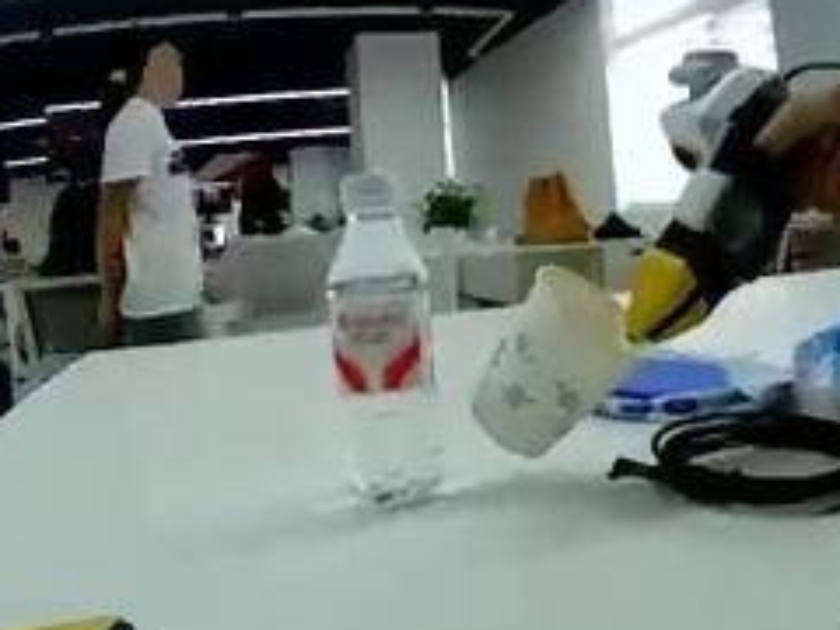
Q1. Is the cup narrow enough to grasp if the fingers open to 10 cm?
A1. Yes.

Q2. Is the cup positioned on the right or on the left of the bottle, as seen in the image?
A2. Right.

